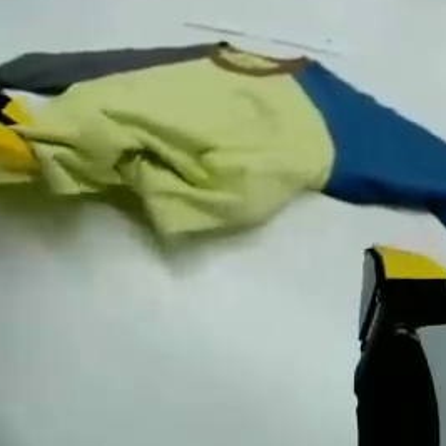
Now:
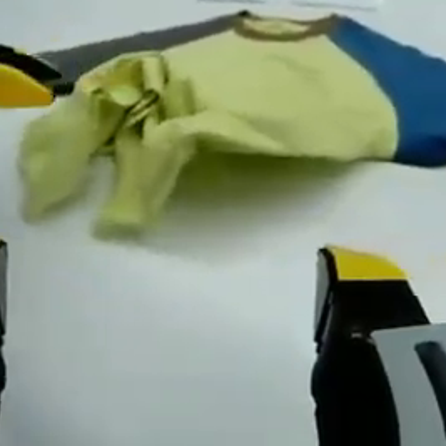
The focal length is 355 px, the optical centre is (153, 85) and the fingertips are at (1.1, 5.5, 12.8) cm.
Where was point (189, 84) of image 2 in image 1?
[161, 106]
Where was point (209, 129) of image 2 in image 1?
[171, 151]
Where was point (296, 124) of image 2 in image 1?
[247, 154]
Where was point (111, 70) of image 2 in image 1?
[93, 84]
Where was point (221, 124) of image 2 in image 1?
[182, 147]
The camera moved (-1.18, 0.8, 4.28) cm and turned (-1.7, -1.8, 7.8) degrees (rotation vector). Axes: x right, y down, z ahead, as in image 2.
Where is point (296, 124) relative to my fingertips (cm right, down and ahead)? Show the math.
Match in image 1: (247, 154)
Lens distortion: too large to triangulate
Depth by eye ≈ 21.2 cm
Right of the camera ≈ 9.1 cm
Down from the camera ≈ 2.5 cm
From the fingertips = (right, down, depth) - fingertips = (9.1, 2.5, 21.2) - (1.1, 5.5, 12.8) = (8.0, -3.0, 8.4) cm
Between the fingers? no
